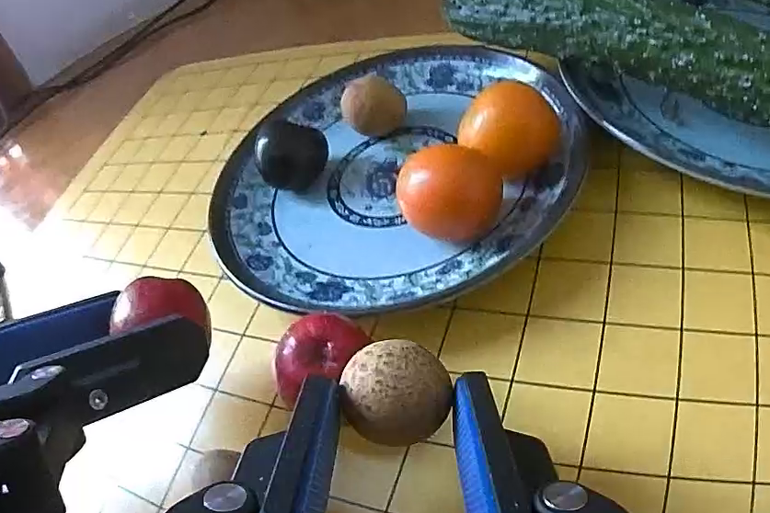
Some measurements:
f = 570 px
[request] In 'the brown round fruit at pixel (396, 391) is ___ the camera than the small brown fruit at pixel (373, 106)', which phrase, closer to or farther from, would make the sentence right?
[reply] Closer to
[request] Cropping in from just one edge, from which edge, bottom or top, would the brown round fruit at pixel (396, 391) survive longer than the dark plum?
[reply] Top
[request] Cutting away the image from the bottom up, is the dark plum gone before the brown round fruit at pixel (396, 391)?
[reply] No
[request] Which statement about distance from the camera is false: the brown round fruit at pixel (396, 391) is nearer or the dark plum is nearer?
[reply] The dark plum is nearer
